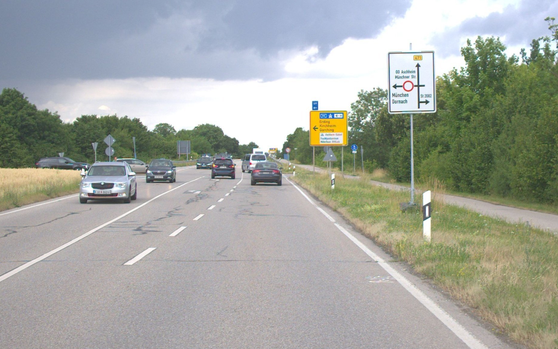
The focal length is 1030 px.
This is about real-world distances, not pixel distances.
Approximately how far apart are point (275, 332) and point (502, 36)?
49060 millimetres

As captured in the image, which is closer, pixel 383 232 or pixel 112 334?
pixel 112 334

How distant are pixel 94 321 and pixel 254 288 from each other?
2.97 m

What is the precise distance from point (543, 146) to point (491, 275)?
2592cm

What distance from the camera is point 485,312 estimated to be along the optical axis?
33.5ft

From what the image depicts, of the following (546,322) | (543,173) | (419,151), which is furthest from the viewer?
(419,151)

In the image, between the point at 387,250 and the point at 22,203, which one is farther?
the point at 22,203

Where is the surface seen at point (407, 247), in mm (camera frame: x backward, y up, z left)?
(-16323, -1139, -2022)

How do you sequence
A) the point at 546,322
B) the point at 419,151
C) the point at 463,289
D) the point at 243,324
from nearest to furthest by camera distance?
the point at 546,322, the point at 243,324, the point at 463,289, the point at 419,151

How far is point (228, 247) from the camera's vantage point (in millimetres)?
18116

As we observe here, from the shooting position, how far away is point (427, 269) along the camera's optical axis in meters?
13.9

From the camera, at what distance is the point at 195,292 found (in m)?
11.8

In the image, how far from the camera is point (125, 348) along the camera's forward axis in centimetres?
837

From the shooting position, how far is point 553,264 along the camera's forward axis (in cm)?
1375

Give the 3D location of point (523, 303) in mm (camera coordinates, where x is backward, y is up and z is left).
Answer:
(-10068, -1250, -2374)

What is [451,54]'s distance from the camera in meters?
26.8

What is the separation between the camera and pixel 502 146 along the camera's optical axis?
4439cm

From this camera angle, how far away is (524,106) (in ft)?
155

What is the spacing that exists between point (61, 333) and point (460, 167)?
146 feet

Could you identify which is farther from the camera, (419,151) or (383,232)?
(419,151)

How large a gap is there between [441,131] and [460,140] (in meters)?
7.12

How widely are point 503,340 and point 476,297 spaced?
2375 millimetres

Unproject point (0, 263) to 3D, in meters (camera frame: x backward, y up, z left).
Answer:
(-15.31, -1.31, 4.13)
